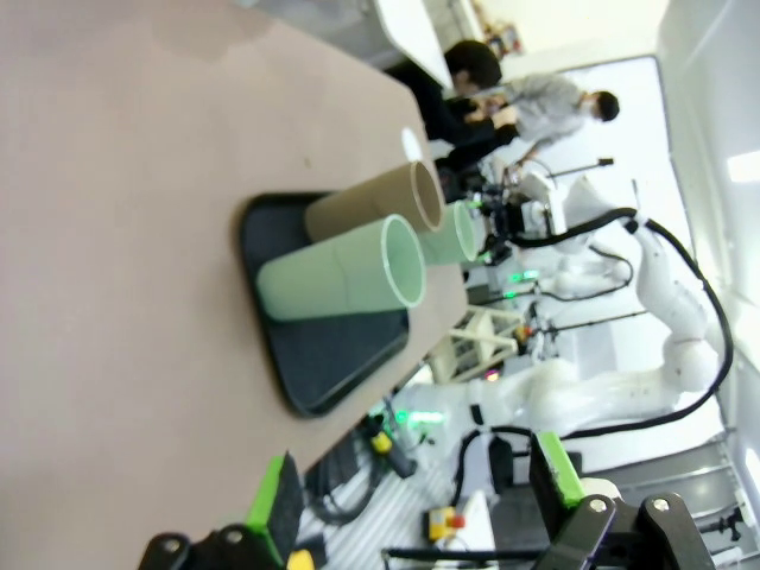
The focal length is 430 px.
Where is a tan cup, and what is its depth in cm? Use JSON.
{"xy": [407, 190], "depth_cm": 46.7}
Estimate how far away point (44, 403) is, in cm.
22.6
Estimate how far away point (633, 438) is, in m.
2.771
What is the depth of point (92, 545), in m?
0.223
